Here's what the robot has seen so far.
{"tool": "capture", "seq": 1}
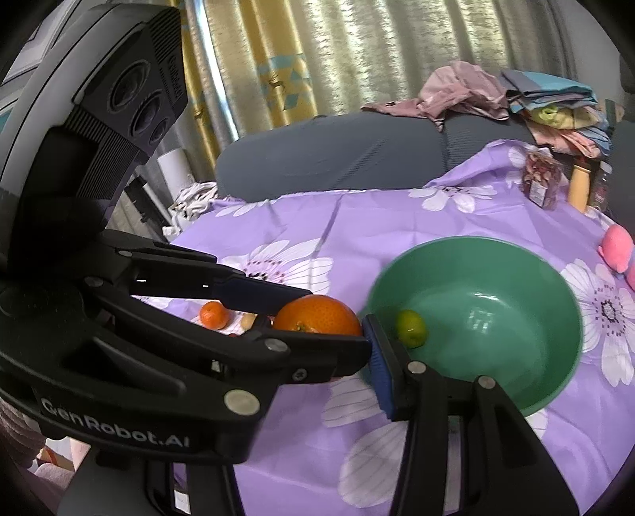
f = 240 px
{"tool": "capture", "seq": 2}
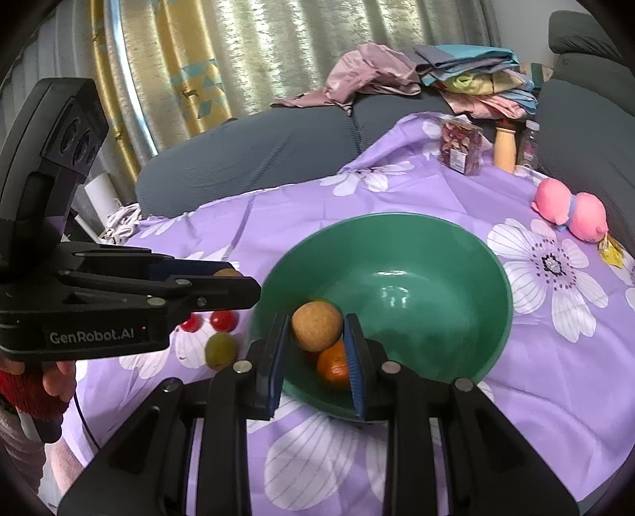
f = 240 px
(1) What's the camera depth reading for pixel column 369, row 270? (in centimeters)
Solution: 27.1cm from the camera.
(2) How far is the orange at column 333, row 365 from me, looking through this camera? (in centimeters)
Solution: Maybe 17.4cm.
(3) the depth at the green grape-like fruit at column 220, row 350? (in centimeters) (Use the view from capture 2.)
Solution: Depth: 22.0cm.
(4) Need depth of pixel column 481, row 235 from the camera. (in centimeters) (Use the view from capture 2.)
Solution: It's roughly 27.9cm from the lens.
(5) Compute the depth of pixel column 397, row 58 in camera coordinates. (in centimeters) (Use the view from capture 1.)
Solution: I'd estimate 70.6cm.
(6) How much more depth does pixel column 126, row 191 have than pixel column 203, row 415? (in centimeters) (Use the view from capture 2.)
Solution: Around 94.3cm, I think.
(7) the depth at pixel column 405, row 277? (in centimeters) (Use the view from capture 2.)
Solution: Depth: 25.7cm.
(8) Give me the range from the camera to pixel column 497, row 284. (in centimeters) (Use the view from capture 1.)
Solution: The camera is 22.3cm from pixel column 497, row 284.
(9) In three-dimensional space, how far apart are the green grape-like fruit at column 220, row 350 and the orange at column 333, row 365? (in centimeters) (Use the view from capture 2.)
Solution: Around 12.0cm, point to point.
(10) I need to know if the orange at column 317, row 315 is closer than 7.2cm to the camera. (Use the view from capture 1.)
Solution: No.
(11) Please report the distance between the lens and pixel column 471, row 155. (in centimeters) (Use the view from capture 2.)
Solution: It's 42.9cm away.
